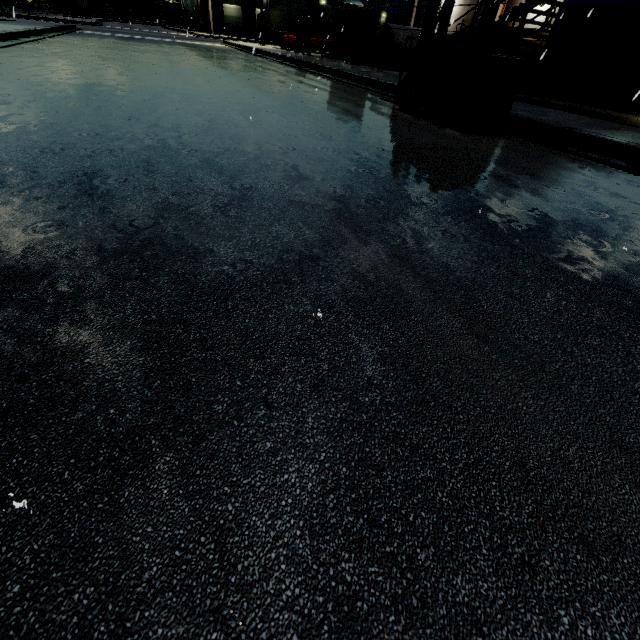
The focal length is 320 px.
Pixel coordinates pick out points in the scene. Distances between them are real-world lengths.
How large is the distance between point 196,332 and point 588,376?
6.27 ft

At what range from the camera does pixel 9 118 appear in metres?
4.10

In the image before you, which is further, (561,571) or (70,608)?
(561,571)

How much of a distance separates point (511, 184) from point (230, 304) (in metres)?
3.86

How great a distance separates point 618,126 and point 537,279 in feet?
26.0

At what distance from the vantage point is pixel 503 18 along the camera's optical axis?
949 cm

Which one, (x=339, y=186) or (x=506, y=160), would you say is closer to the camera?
(x=339, y=186)

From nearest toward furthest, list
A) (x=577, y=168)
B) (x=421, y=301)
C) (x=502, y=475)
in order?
(x=502, y=475) < (x=421, y=301) < (x=577, y=168)

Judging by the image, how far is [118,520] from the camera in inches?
37.0

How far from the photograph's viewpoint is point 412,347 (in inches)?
62.9

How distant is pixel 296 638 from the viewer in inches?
31.0

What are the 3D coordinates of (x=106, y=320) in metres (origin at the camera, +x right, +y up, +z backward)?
(-1.03, 0.00, -1.55)

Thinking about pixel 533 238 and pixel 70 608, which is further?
pixel 533 238

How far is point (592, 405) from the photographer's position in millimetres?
1421

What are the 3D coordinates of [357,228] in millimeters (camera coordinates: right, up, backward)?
(301, 734, -2568)

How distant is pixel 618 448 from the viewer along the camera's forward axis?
49.9 inches

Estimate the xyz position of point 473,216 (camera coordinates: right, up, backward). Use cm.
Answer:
(143, 97, -298)

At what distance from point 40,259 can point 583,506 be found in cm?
283

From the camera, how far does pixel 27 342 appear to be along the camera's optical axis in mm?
1405

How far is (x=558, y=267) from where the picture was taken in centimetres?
237

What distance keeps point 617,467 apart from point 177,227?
271 cm

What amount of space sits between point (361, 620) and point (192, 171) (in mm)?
3585

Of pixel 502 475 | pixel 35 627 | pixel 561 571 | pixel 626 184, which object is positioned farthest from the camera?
pixel 626 184
